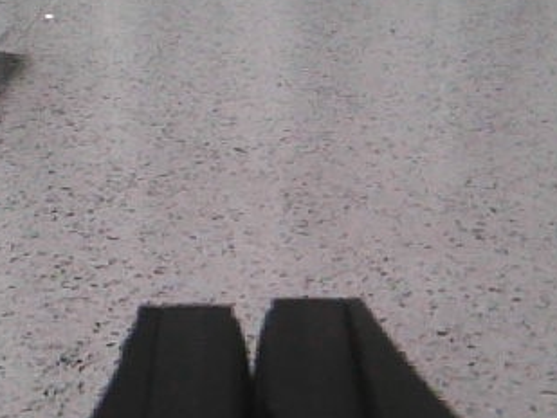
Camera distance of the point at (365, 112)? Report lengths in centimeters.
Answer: The depth is 39.2 cm.
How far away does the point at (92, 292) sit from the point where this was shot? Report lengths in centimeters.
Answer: Roughly 27.2 cm from the viewpoint.
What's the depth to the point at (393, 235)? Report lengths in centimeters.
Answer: Somewhere near 30.7 cm.
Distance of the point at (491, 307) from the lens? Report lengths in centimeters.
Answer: I'd estimate 27.4 cm.
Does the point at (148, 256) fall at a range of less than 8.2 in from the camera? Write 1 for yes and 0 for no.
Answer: 0
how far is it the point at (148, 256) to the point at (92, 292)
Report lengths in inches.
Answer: About 1.0 in apart.
